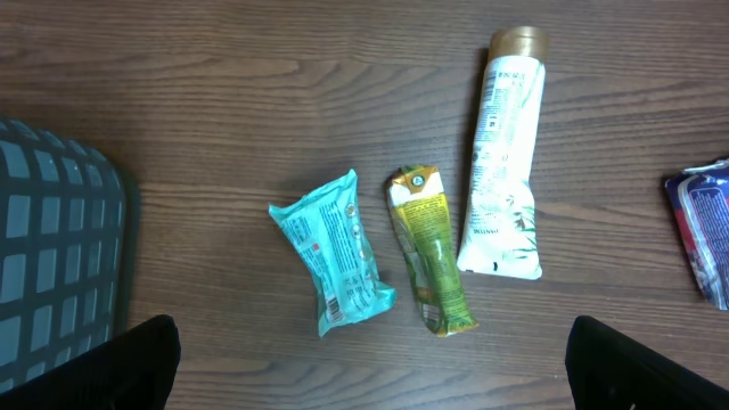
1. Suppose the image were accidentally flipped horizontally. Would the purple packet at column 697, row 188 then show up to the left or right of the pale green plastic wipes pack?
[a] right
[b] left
b
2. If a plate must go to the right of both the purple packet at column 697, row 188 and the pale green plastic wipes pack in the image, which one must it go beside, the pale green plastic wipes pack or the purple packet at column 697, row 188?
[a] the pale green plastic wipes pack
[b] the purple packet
b
